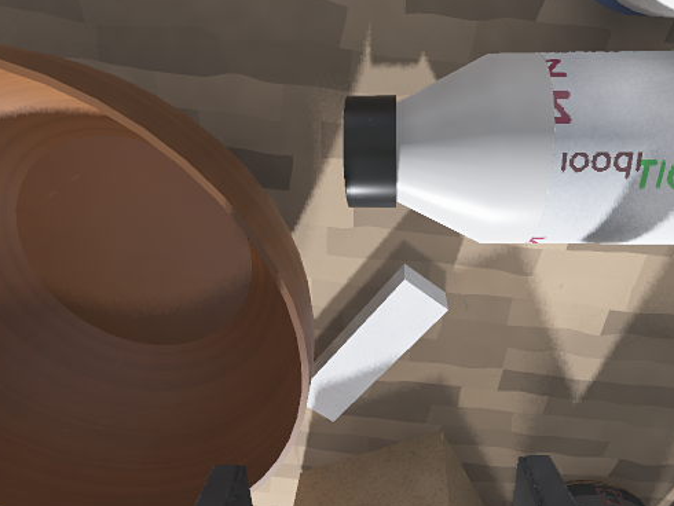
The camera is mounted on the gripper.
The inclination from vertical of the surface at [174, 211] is 90 degrees.
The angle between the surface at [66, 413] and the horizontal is 59 degrees.
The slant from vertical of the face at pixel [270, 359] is 34 degrees.
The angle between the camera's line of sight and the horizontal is 63 degrees.
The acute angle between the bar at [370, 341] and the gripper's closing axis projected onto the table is 51 degrees.
